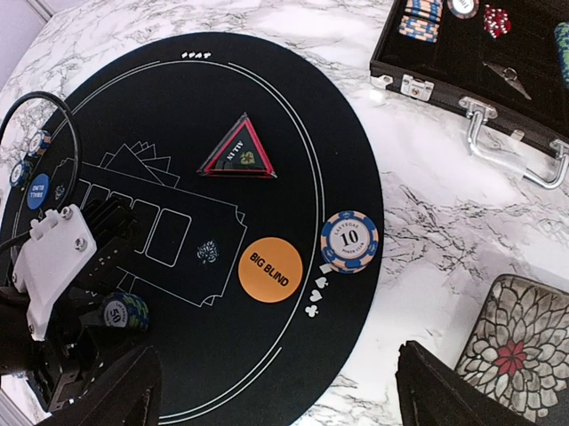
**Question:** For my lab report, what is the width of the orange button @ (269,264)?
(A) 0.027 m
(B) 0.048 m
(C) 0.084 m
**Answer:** (B)

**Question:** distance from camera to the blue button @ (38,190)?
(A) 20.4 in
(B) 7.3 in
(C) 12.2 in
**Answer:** (C)

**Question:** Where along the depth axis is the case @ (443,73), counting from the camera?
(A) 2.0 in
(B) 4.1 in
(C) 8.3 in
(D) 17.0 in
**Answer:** (C)

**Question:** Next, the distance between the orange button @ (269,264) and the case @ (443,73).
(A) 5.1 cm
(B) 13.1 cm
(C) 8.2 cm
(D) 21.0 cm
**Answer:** (D)

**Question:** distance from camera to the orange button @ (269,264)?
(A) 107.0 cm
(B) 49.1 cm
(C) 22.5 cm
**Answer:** (C)

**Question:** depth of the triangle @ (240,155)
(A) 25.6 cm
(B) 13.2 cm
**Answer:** (A)

